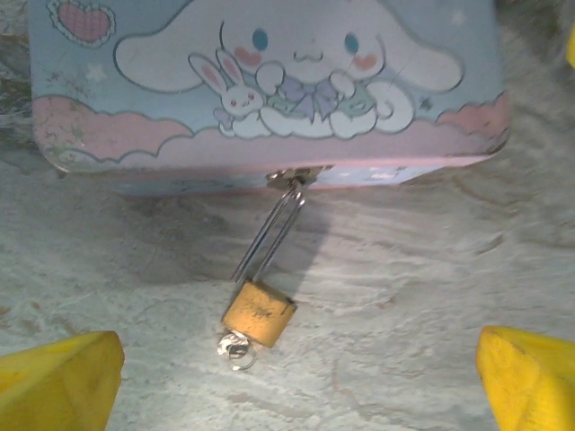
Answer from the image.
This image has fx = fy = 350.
Input: Estimate the distance between the camera and the key at (235,351). In centimetres, please. Round it.
Output: 18 cm.
Input: Estimate the distance between the camera and the surface at (58,203). In centimetres, please. Round it.
Output: 17 cm.
Input: Estimate the distance between the camera and the surface at (57,119). In centimetres, please. Round it.
Output: 10 cm.
